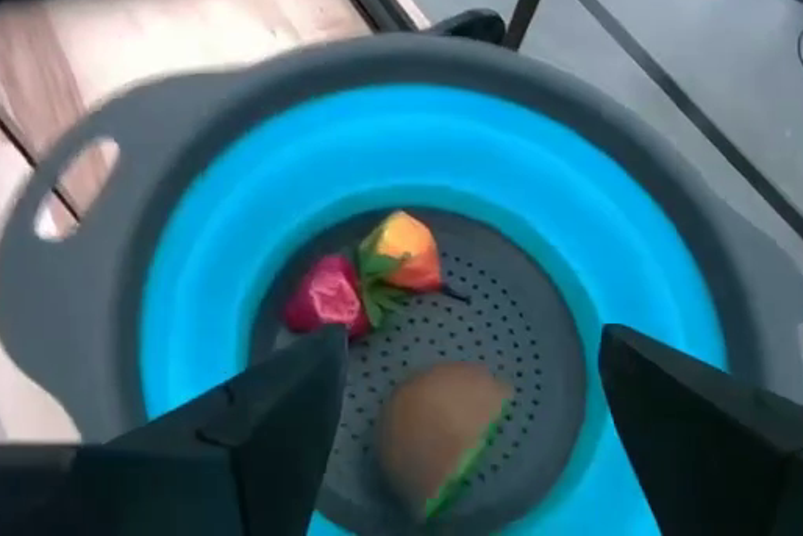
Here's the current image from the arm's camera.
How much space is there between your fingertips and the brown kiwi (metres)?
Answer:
I'd put it at 0.067 m.
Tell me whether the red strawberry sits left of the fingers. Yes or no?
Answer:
Yes.
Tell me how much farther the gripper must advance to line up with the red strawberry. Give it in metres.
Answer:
Roughly 0.078 m.
